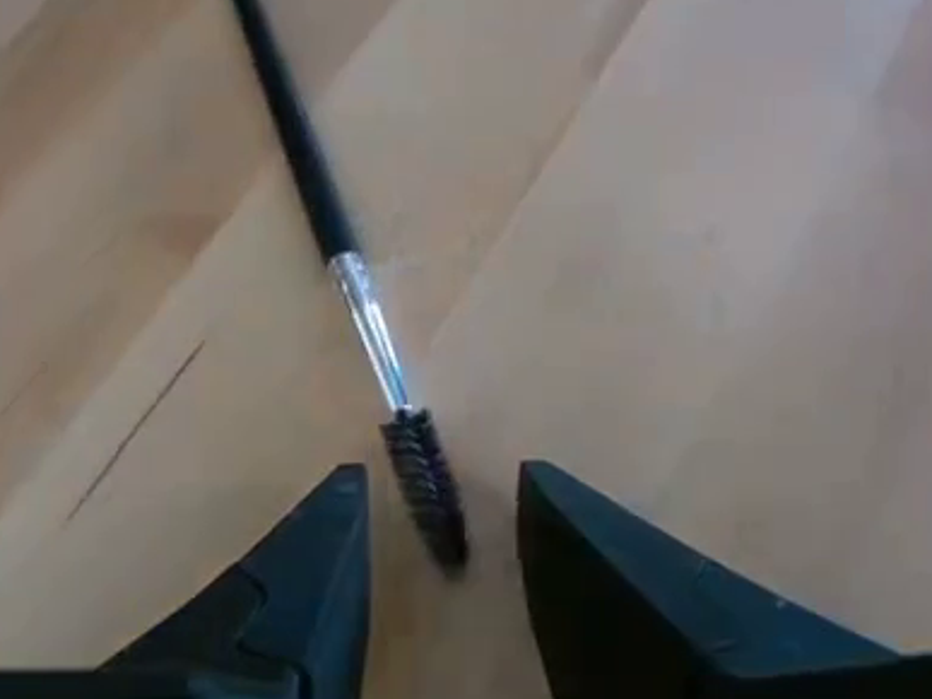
how far do the fingers have to go forward to get to the thin brush
0.008 m
How far do I shift left or right to line up with the thin brush?
0.004 m left
